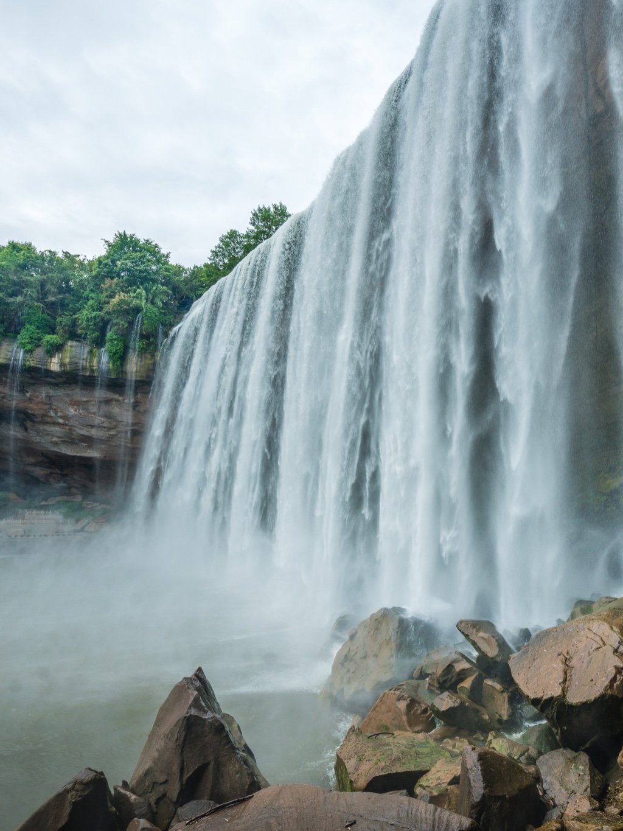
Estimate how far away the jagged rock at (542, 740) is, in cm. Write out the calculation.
Opposite edges: (519, 741), (552, 727)
True span ≈ 30.9 cm
Apparent span = √((552 - 519)² + (741 - 727)²) = 36 px
Focal length ≈ 550 px
Depth = focal length · true span / apparent span = 550 · 30.9 / 36 = 472.1 cm
